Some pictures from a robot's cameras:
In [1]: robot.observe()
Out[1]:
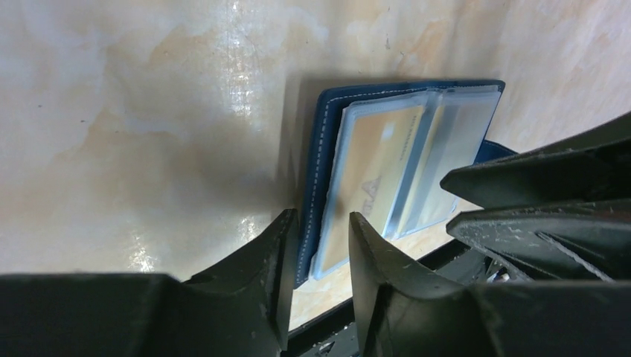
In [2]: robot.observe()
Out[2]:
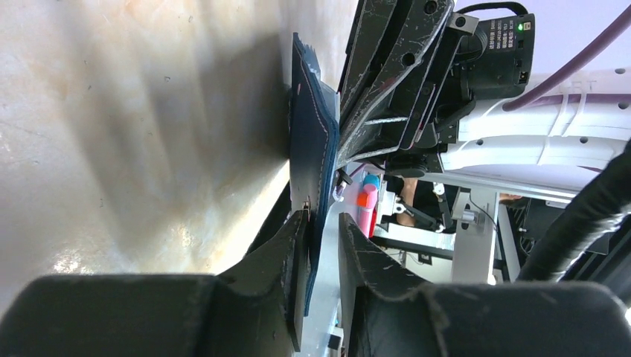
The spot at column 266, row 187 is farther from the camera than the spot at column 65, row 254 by 14.9 cm.
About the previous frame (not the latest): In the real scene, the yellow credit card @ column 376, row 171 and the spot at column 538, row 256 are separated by 8.4 cm, point to point.
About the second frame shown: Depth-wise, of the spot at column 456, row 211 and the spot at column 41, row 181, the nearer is the spot at column 41, row 181.
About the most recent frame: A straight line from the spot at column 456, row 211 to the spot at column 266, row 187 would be 91.7 cm long.
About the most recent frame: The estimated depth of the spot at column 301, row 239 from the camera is 12.6 cm.
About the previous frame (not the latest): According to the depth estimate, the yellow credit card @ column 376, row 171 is 16.1 cm from the camera.
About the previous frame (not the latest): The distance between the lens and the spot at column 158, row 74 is 9.5 cm.
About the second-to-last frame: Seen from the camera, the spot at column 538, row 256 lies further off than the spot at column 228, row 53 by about 4.3 cm.
